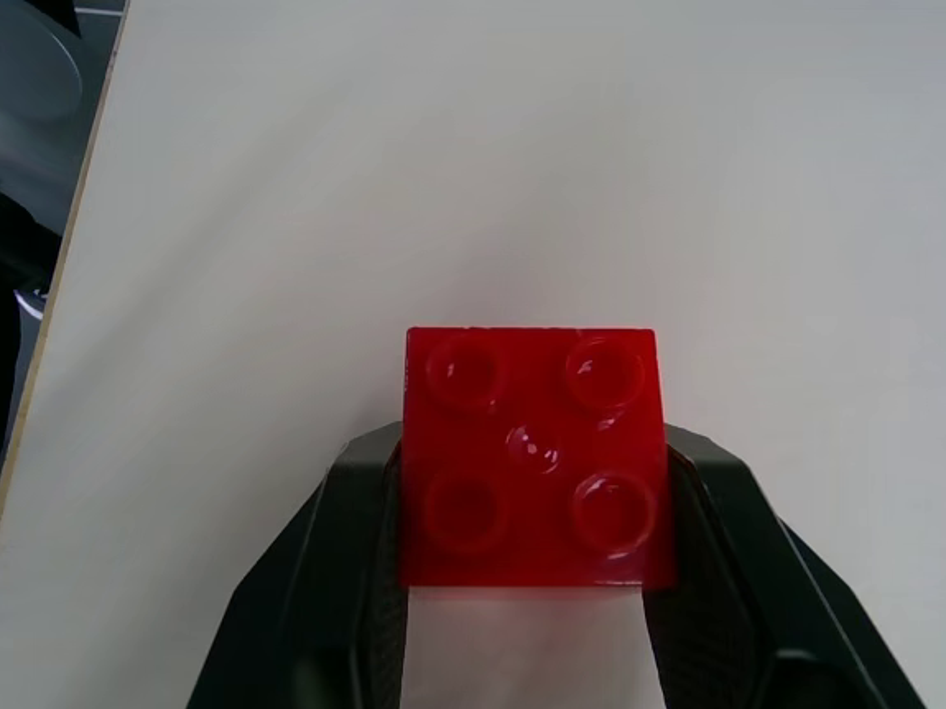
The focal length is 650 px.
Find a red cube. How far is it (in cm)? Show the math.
Location: (537, 486)
Edges: (402, 457), (665, 457)
Span in pixels = 665 - 402 = 263 px
Real span ≈ 3.1 cm
Distance from the camera = focal length · real span / span in pixels = 650 · 3.1 / 263 = 7.7 cm
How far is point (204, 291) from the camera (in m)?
0.120
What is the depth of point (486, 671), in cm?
9.0
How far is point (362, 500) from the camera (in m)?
0.070
